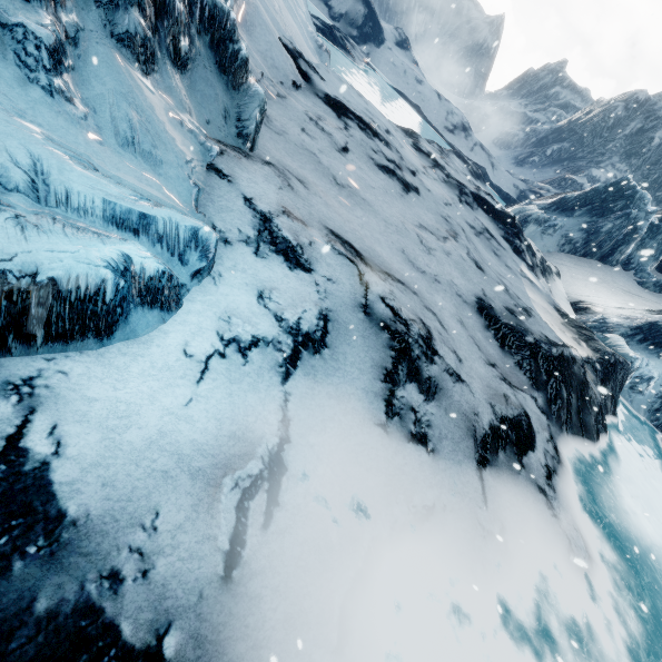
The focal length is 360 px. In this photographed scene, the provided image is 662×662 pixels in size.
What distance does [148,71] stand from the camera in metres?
4.89

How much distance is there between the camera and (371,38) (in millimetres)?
42015

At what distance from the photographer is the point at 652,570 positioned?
317 inches

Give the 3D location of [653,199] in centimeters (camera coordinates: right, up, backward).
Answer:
(5193, 2107, -5800)

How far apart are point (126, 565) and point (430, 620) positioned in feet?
10.5

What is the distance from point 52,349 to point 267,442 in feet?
6.53

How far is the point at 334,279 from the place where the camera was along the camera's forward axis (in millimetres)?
5747

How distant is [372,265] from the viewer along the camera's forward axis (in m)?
7.00

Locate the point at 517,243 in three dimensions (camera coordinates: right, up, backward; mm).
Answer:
(9768, 4573, -18759)

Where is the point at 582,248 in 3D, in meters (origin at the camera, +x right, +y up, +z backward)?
(18.78, 6.12, -26.80)

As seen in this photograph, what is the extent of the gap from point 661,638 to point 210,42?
13.3 metres

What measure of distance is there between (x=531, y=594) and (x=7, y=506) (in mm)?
6062

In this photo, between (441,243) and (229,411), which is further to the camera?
(441,243)

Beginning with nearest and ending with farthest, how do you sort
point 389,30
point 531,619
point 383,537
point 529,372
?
point 383,537 < point 531,619 < point 529,372 < point 389,30

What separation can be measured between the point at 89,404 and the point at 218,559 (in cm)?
155

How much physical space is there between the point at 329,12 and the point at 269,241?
159ft

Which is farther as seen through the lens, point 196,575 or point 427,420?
point 427,420

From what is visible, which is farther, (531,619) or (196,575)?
(531,619)

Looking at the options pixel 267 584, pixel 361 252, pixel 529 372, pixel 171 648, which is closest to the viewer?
pixel 171 648

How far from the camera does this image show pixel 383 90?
3306 cm

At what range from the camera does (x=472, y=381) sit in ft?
22.2

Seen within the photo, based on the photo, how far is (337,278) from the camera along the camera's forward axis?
582cm

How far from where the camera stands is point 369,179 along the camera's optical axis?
35.5 feet
